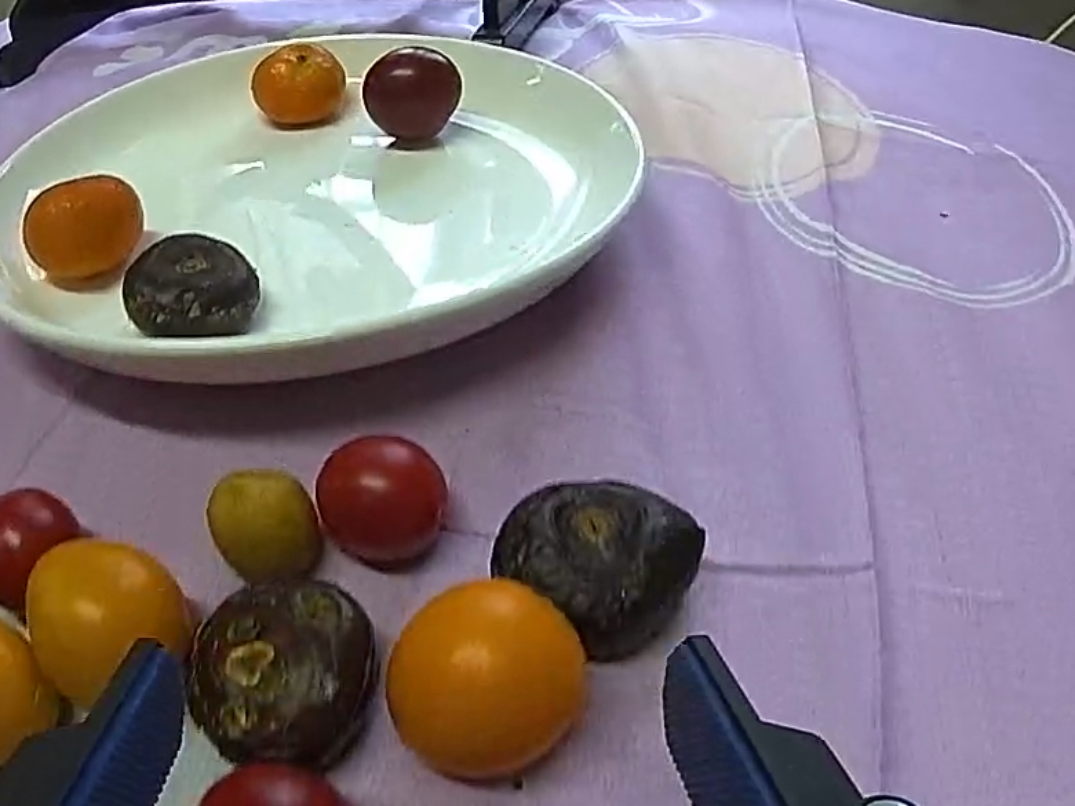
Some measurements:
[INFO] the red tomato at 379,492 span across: 0.03 metres
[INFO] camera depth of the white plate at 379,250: 0.29 metres
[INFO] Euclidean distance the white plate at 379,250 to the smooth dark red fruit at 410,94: 0.09 metres
